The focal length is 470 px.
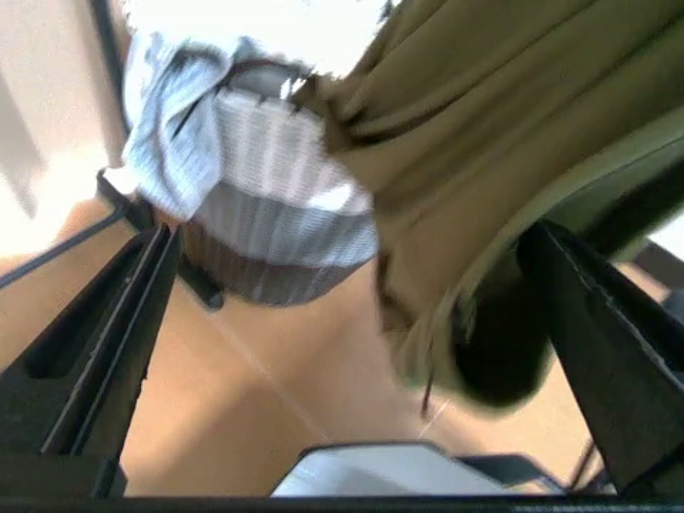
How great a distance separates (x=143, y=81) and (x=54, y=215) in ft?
1.777

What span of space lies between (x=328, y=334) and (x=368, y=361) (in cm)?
9.1

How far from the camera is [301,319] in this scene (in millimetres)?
898

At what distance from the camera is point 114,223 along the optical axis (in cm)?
92.3

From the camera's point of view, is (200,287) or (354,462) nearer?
(354,462)

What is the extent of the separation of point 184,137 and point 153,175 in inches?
2.95

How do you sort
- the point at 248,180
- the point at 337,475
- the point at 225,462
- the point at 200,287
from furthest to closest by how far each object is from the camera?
the point at 200,287, the point at 225,462, the point at 248,180, the point at 337,475

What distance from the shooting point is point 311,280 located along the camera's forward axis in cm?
82.4

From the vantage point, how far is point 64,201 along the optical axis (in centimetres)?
91.6

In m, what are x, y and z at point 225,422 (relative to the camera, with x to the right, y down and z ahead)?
(-0.195, 0.277, 0.769)

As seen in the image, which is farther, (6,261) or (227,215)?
(6,261)

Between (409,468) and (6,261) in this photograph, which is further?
(6,261)

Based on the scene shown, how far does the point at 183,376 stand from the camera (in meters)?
0.793

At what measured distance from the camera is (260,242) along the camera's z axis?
0.714m

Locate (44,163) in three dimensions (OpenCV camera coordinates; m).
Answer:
(-0.558, -0.176, 0.842)

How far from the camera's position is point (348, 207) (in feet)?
2.120

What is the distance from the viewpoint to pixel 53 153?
0.840 meters

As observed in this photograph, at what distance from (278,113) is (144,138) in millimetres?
152

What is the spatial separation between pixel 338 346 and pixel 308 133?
1.539 ft

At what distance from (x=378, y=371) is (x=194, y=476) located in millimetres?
363

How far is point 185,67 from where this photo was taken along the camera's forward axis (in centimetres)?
44.5

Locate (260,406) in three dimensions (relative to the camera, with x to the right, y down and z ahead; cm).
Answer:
(-14.2, 25.8, 79.6)

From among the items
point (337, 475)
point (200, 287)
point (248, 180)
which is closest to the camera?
point (337, 475)
